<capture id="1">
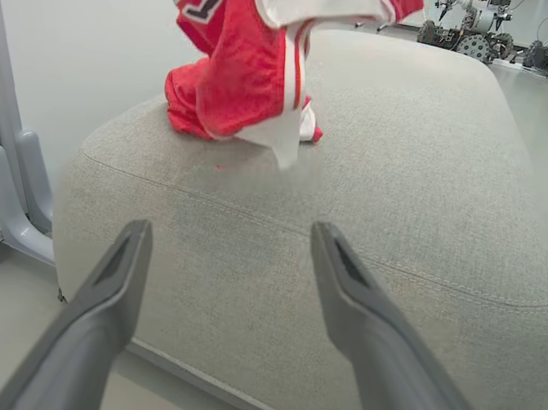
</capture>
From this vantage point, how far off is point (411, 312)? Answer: Point (411, 312) appears at a camera distance of 0.34 m.
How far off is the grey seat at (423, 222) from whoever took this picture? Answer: The depth at the grey seat at (423, 222) is 0.38 m.
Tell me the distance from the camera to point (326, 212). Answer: The depth of point (326, 212) is 0.38 m.
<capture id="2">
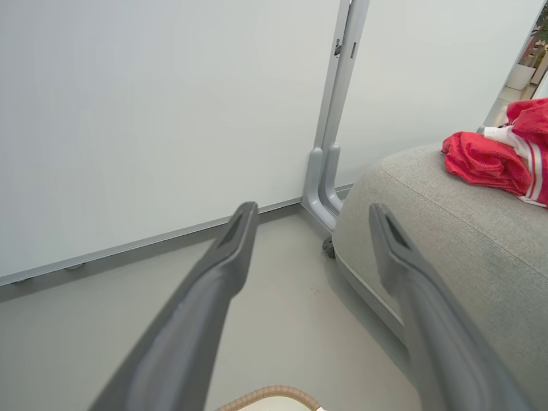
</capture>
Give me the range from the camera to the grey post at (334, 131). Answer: The distance between the lens and the grey post at (334, 131) is 0.77 m.
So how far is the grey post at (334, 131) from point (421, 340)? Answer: Point (421, 340) lies at a distance from the grey post at (334, 131) of about 0.76 m.
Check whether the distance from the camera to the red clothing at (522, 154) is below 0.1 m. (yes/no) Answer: No.
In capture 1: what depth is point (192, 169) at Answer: The depth of point (192, 169) is 0.41 m.
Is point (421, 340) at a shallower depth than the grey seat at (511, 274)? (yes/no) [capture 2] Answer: Yes.
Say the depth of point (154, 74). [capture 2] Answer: The camera is separated from point (154, 74) by 0.49 m.
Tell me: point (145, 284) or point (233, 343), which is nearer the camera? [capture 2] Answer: Weighing point (145, 284) against point (233, 343) for camera distance, the nearer is point (233, 343).
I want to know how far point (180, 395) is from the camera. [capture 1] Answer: The distance between the camera and point (180, 395) comes out to 0.54 m.
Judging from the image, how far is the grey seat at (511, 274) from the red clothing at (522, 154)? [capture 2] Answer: The 3D distance between the grey seat at (511, 274) and the red clothing at (522, 154) comes to 0.18 m.
